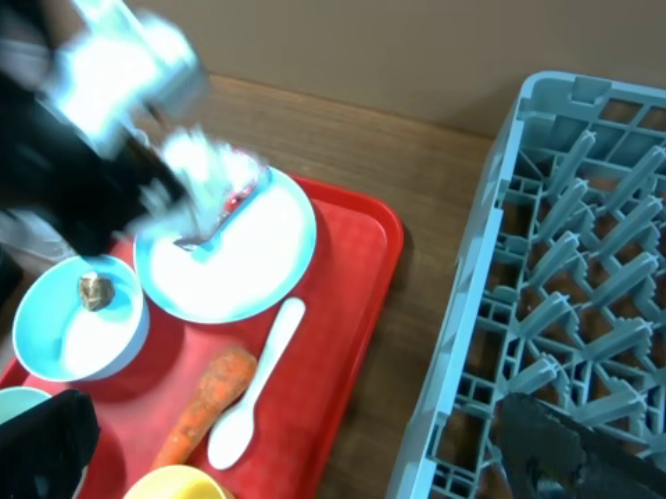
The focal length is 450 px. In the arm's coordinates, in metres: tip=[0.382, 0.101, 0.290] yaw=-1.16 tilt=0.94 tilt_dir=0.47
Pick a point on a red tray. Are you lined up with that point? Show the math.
Red tray: pixel (139, 399)
Spot straight below the gripper: (323, 477)
Error right in the image ≈ -0.162 m
Error up in the image ≈ 0.061 m
Image right, in the arm's axes = (cos(yaw), sin(yaw)) = (cos(-1.16), sin(-1.16)) = (0.399, -0.917)
Image up, in the arm's axes = (-sin(yaw), cos(yaw)) = (0.917, 0.399)
Move = error right × image right + error up × image up = -0.162 × (0.399, -0.917) + 0.061 × (0.917, 0.399) = (-0.009, 0.173) m
Goal = tip + move = (0.382, 0.101) + (-0.009, 0.173) = (0.373, 0.274) m
Distance to move = √((-0.009)² + 0.173²) = 0.173 m
Lined up (within 0.02 m)? 0.173 ≥ 0.02, so no
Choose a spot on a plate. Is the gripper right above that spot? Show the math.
Plate: pixel (219, 283)
Spot straight below the gripper: (323, 477)
Error right in the image ≈ -0.097 m
Error up in the image ≈ 0.170 m
Image right, in the arm's axes = (cos(yaw), sin(yaw)) = (cos(-1.16), sin(-1.16)) = (0.399, -0.917)
Image up, in the arm's axes = (-sin(yaw), cos(yaw)) = (0.917, 0.399)
Move = error right × image right + error up × image up = -0.097 × (0.399, -0.917) + 0.170 × (0.917, 0.399) = (0.117, 0.157) m
Goal = tip + move = (0.382, 0.101) + (0.117, 0.157) = (0.499, 0.258) m
Distance to move = √(0.117² + 0.157²) = 0.196 m
Lined up (within 0.02 m)? 0.196 ≥ 0.02, so no
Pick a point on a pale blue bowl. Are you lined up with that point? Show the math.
Pale blue bowl: pixel (78, 344)
Spot straight below the gripper: (323, 477)
Error right in the image ≈ -0.232 m
Error up in the image ≈ 0.112 m
Image right, in the arm's axes = (cos(yaw), sin(yaw)) = (cos(-1.16), sin(-1.16)) = (0.399, -0.917)
Image up, in the arm's axes = (-sin(yaw), cos(yaw)) = (0.917, 0.399)
Move = error right × image right + error up × image up = -0.232 × (0.399, -0.917) + 0.112 × (0.917, 0.399) = (0.010, 0.257) m
Goal = tip + move = (0.382, 0.101) + (0.010, 0.257) = (0.392, 0.358) m
Distance to move = √(0.010² + 0.257²) = 0.257 m
Lined up (within 0.02 m)? 0.257 ≥ 0.02, so no
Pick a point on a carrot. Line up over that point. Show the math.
Carrot: pixel (229, 373)
Spot straight below the gripper: (323, 477)
Error right in the image ≈ -0.074 m
Error up in the image ≈ 0.074 m
Image right, in the arm's axes = (cos(yaw), sin(yaw)) = (cos(-1.16), sin(-1.16)) = (0.399, -0.917)
Image up, in the arm's axes = (-sin(yaw), cos(yaw)) = (0.917, 0.399)
Move = error right × image right + error up × image up = -0.074 × (0.399, -0.917) + 0.074 × (0.917, 0.399) = (0.038, 0.097) m
Goal = tip + move = (0.382, 0.101) + (0.038, 0.097) = (0.420, 0.198) m
Distance to move = √(0.038² + 0.097²) = 0.104 m
Lined up before moving (within 0.02 m)? 0.104 ≥ 0.02, so no
